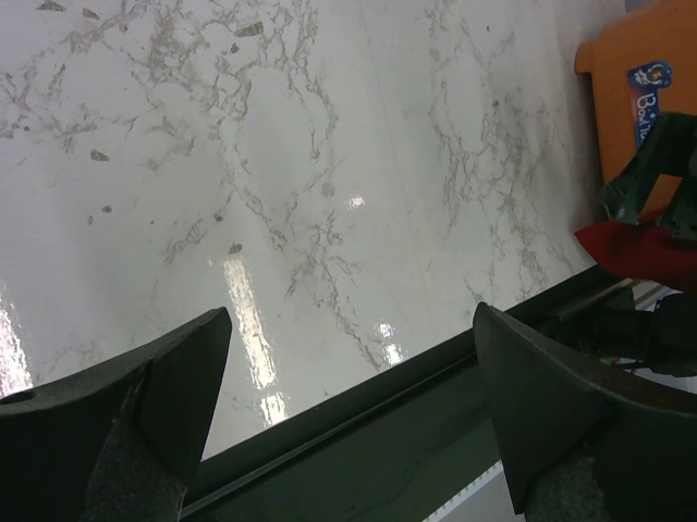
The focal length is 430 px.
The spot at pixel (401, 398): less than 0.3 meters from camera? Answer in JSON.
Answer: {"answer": false}
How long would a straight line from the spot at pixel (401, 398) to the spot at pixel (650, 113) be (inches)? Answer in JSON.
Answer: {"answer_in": 17.3}
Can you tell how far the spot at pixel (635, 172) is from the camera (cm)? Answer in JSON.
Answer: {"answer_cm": 38.8}
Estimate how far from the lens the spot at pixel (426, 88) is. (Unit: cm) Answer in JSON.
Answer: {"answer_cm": 42.0}
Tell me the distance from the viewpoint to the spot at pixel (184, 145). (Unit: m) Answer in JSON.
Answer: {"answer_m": 0.296}
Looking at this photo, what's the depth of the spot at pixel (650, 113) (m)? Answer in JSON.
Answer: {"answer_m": 0.495}
